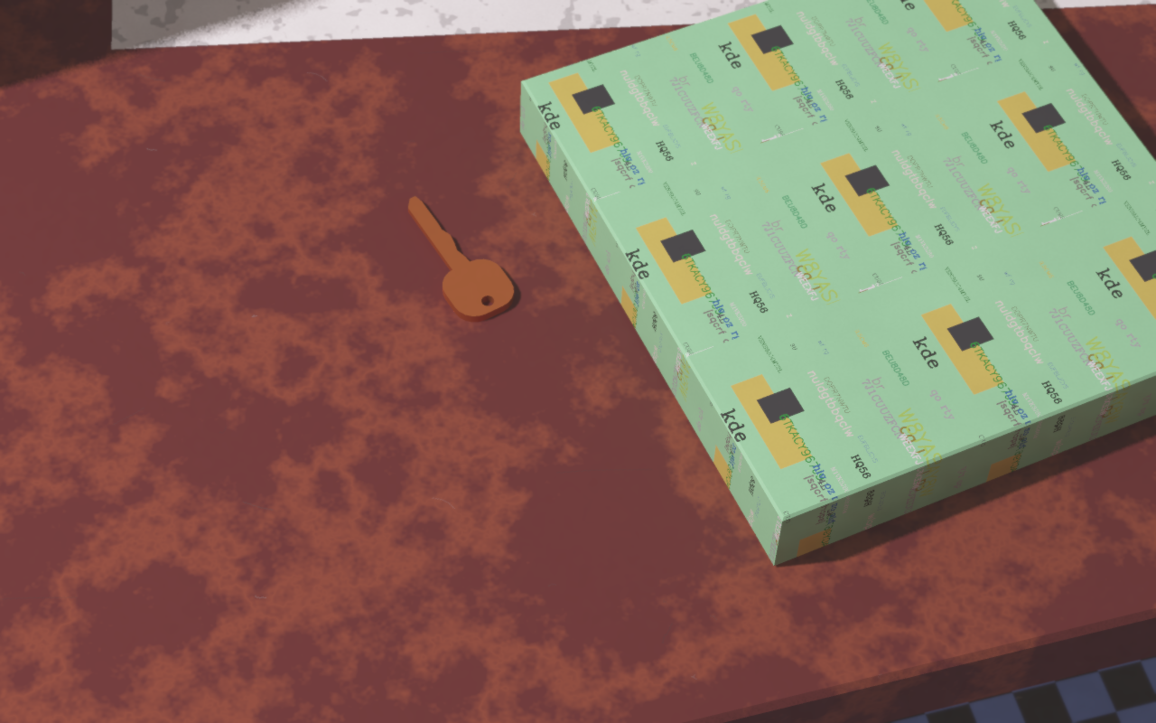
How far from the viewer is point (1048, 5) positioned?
2.852ft

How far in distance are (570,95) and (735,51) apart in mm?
56

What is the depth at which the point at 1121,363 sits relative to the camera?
2.466ft

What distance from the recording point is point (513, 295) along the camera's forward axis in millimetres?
789

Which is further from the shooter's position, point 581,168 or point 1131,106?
point 1131,106

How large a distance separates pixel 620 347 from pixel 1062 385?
0.438 feet

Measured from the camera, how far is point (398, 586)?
73.1 centimetres

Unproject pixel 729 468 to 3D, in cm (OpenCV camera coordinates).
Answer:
(4.4, 3.1, 74.5)

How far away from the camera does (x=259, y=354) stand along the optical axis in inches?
30.54

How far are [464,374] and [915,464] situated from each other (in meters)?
0.140

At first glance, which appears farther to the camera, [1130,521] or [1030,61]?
[1030,61]

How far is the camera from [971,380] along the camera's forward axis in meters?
0.746

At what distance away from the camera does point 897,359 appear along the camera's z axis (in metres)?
0.750

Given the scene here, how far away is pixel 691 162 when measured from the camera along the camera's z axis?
791 mm

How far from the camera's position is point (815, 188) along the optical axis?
0.786 meters

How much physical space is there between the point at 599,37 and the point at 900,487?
20.7 cm

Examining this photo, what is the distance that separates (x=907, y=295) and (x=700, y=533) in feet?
0.314

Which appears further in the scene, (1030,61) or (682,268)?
(1030,61)

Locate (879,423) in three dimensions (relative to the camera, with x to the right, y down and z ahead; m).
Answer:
(0.087, 0.018, 0.737)

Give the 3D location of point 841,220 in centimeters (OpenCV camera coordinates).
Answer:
(8.0, -4.3, 77.9)

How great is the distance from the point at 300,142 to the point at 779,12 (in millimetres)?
161
